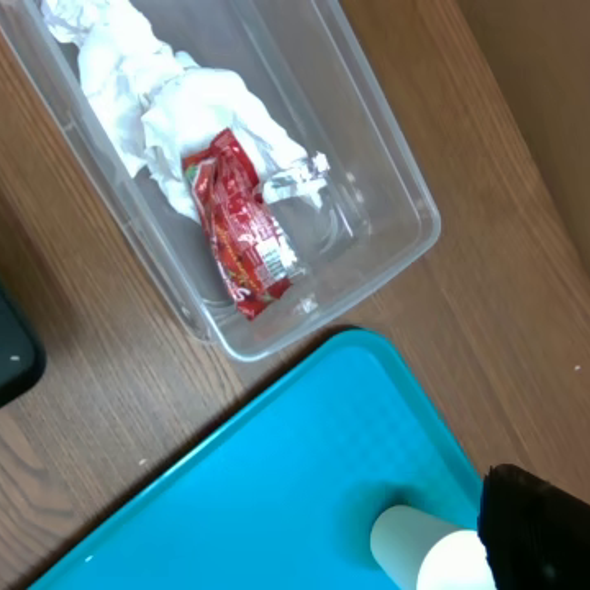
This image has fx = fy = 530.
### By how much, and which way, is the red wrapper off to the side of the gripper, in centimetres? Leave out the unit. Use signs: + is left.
-1.9

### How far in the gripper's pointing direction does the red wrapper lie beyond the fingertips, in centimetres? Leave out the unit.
31.3

